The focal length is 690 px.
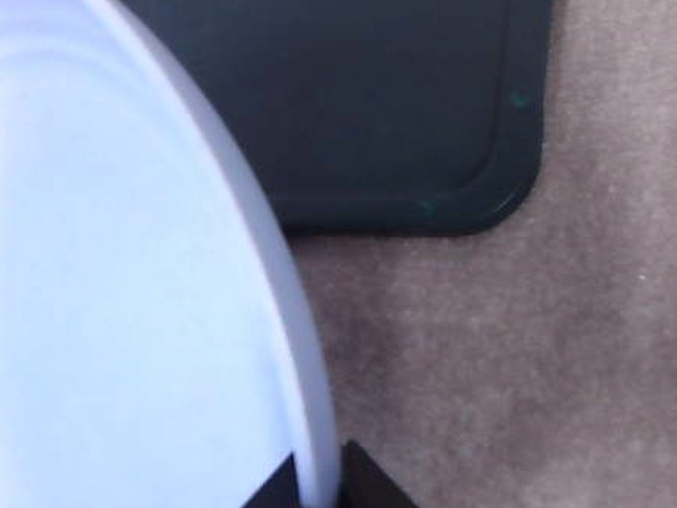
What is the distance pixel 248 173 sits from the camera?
0.098 meters

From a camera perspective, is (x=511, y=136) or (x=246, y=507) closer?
(x=246, y=507)

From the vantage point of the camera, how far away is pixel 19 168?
0.167 meters

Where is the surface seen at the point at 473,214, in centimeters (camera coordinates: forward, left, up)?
(20.5, -3.9, 1.1)

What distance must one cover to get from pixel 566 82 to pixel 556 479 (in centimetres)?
11.5

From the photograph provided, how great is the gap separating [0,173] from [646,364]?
0.561ft

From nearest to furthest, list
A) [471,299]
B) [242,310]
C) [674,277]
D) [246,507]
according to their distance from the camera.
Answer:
[246,507] < [242,310] < [674,277] < [471,299]

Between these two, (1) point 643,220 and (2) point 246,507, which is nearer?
(2) point 246,507

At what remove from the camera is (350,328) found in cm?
22.0

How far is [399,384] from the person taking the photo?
20.8cm

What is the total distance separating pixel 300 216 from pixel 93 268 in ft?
0.286

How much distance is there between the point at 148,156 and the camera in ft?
0.442

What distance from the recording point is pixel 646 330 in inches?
7.27

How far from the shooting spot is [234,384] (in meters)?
0.131

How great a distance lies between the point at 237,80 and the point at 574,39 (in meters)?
0.116

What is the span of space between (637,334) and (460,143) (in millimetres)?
76

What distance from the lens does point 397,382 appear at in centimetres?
20.8

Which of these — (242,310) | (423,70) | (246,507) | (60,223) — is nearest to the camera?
(246,507)

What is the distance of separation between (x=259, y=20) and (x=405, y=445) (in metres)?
0.161

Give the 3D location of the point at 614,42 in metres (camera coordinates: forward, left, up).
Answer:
(0.210, -0.081, 0.062)

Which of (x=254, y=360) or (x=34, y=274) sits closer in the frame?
(x=254, y=360)

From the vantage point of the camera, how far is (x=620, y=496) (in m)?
0.176

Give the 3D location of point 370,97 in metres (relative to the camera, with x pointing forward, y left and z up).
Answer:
(0.234, -0.010, 0.051)
